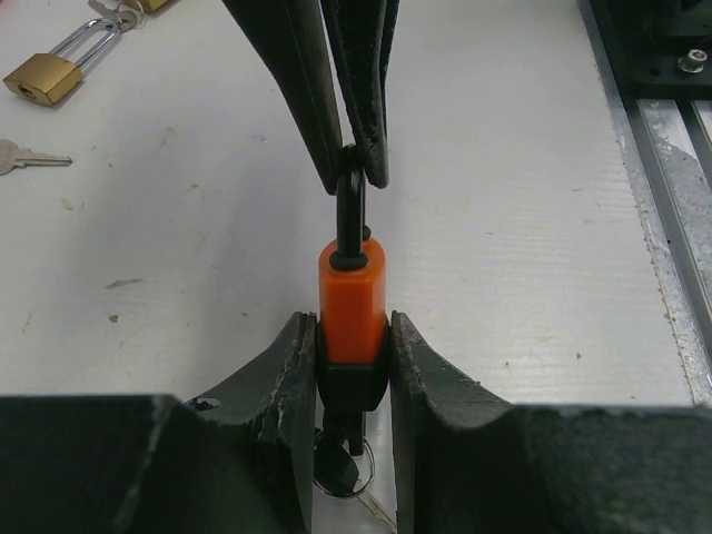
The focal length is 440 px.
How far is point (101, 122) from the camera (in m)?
0.234
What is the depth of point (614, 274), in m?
0.188
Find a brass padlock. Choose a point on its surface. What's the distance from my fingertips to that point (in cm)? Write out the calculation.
Where the fingertips would meet: at (356, 324), depth ≈ 14.9 cm
Brass padlock: at (48, 77), depth ≈ 23.4 cm
Forward = object depth − fingertip depth = 23.4 − 14.9 = 8.5 cm
Right of the fingertips ≈ -16.7 cm
Down from the fingertips ≈ -12.3 cm
Distance = √(forward² + right² + down²) = √(8.5² + (-16.7)² + (-12.3)²) = 22.4 cm
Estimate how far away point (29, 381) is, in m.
0.170
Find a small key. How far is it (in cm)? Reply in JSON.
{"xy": [13, 158], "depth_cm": 22.0}
